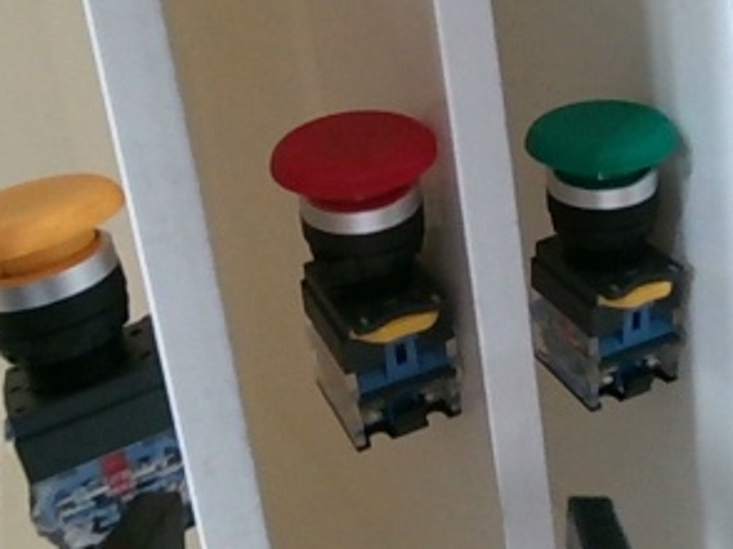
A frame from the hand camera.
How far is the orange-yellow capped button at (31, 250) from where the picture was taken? Looks like 19.1 cm.
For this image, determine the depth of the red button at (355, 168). The depth is 21.6 cm.
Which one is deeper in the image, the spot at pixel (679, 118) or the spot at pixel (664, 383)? The more distant is the spot at pixel (664, 383).
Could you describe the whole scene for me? Three mushroom-shaped push buttons, one orange, one red and one green, sit in a row against a beige background. Each has a silver ring and a black body, and pale slanted strips separate them. A dark object pokes in at the bottom right, and another dark shape is at the bottom left.
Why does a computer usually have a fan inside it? The fan moves air over hot parts such as the processor so they don't overheat.
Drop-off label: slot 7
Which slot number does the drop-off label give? The drop-off label gives slot 7.
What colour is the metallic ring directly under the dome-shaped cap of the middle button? Silver
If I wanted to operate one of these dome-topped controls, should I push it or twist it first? Push
